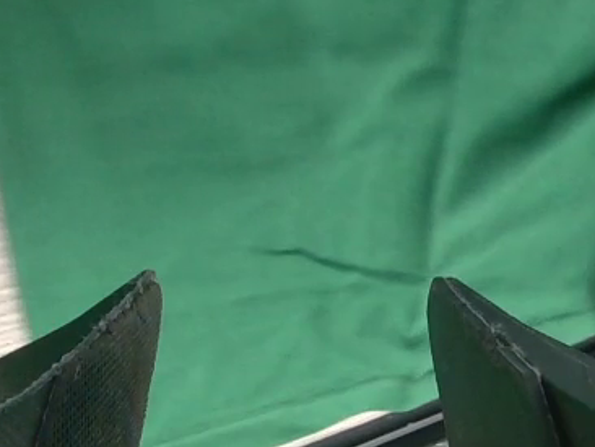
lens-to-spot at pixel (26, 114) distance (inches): 6.5
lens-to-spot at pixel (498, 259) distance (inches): 10.2
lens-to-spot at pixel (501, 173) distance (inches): 9.1
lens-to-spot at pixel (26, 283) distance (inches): 7.6
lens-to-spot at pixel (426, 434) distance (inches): 12.3
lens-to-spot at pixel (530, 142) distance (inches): 9.0
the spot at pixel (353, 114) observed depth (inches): 7.8
